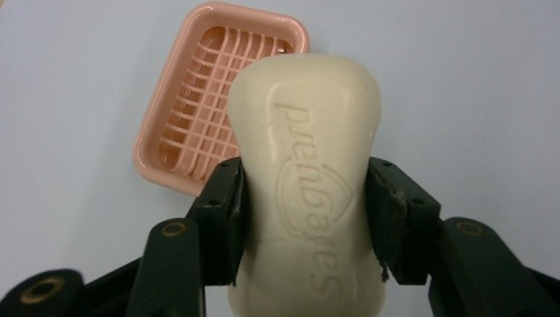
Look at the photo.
Operator: Who is nearer to the camera, point (54, 21) or point (410, 97)? Answer in a sentence.
Robot: That would be point (410, 97).
Operator: Verify: point (246, 299) has smaller depth from the camera than point (418, 119). Answer yes or no.
Robot: Yes.
Operator: Where along the depth axis is point (400, 201), counting from the camera? (in inches) Tell me briefly.
Robot: 2.8 inches or so.
Operator: What distance is point (238, 52) from the camera at? (in inches) Answer in a sentence.
Robot: That's 7.7 inches.
